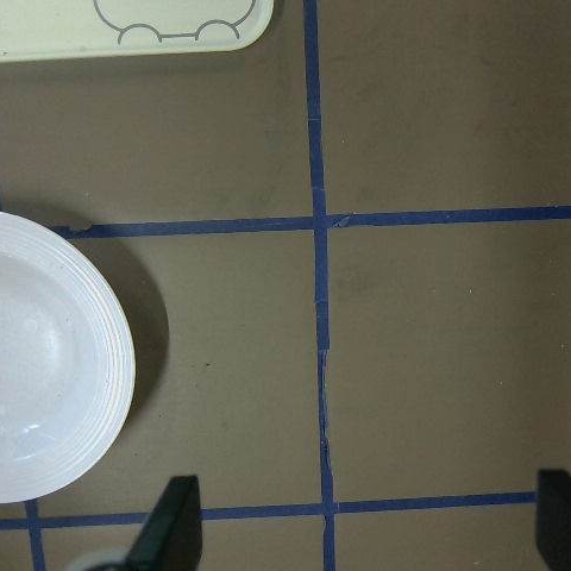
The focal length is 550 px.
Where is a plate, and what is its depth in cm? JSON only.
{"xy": [37, 347], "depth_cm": 42.9}
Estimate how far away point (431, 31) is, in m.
0.407
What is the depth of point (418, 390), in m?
0.452
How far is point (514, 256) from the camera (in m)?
0.436
